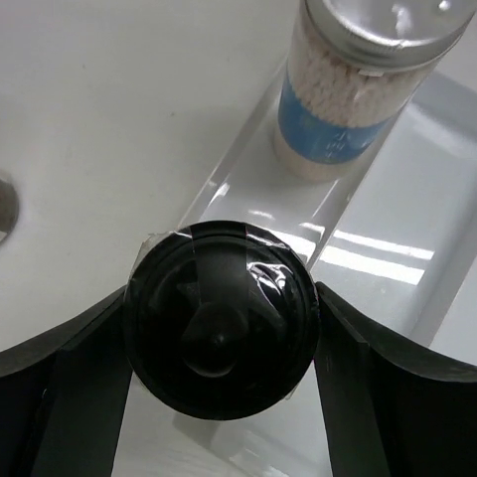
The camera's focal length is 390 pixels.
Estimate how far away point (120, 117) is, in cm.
28.0
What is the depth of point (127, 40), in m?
0.290
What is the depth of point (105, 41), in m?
0.290
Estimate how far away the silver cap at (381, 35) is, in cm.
12.7
